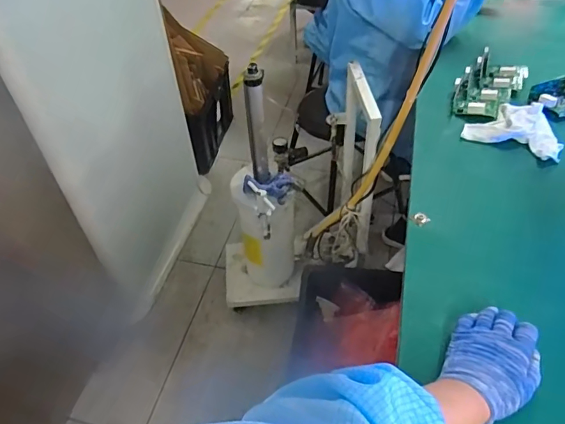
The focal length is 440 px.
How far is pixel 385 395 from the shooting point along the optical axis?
1.032ft

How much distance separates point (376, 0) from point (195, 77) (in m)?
1.001

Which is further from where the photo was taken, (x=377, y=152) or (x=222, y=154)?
(x=222, y=154)

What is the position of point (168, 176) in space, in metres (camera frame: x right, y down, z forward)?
(-0.457, -0.142, 1.755)

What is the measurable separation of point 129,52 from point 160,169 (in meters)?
0.456

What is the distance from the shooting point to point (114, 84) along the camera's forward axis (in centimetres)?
140.2

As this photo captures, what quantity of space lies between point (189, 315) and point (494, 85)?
116.5 centimetres

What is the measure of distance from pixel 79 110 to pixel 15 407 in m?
0.877

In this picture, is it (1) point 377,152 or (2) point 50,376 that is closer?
(1) point 377,152

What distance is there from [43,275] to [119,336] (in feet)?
1.018

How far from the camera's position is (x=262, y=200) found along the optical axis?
113.9cm

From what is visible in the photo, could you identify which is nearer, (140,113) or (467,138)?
(467,138)

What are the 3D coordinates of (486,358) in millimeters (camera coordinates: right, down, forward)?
(221, 159, 488)

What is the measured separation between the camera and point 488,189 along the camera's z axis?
0.758m

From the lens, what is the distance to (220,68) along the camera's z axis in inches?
83.84

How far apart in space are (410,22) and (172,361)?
3.962 feet

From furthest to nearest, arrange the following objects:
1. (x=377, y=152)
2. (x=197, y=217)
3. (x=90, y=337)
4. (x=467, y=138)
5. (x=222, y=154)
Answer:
(x=222, y=154) → (x=197, y=217) → (x=90, y=337) → (x=377, y=152) → (x=467, y=138)

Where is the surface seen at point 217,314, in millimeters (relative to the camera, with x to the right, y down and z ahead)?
(-232, 363, 1565)

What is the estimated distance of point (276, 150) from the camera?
1.190 m

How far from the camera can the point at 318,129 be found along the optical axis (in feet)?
5.320

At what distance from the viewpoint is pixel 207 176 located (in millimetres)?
2124

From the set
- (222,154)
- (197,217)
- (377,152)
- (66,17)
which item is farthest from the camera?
(222,154)

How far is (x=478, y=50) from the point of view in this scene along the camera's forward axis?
106.8 centimetres
